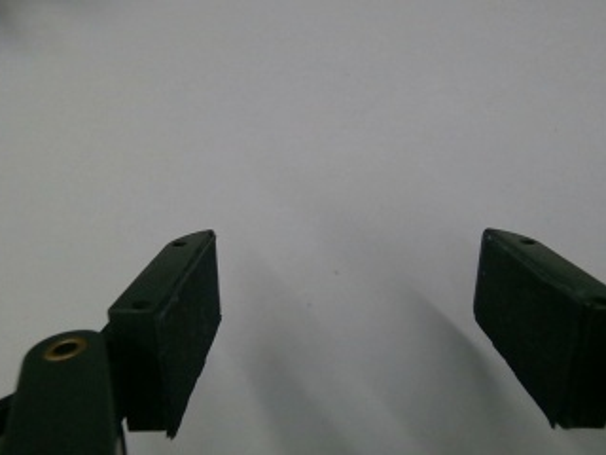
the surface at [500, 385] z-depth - 10.4 centimeters
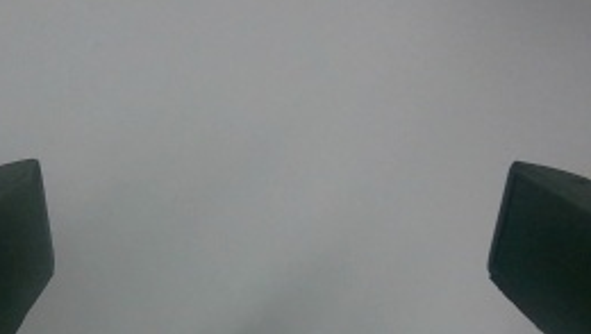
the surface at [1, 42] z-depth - 21.1 centimeters
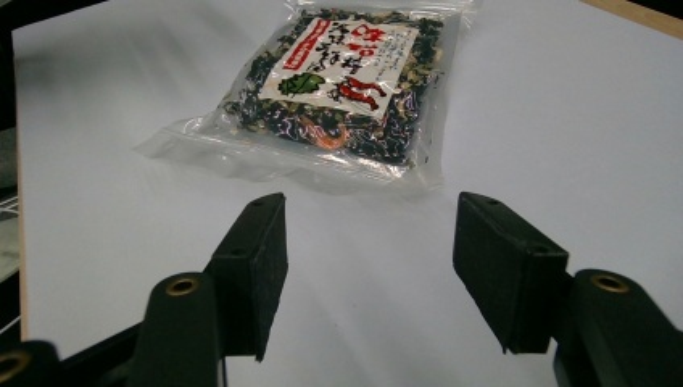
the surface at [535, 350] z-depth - 7.6 centimeters
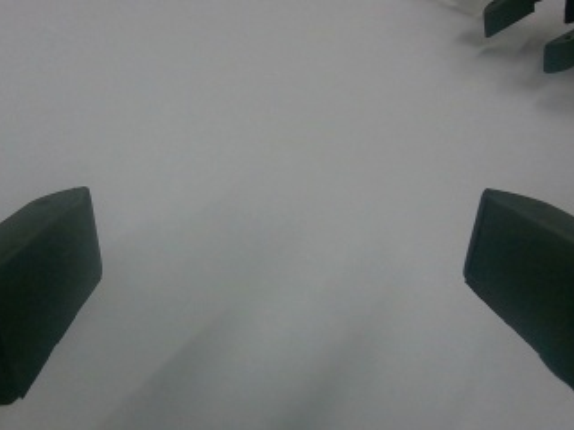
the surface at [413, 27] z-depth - 34.7 centimeters
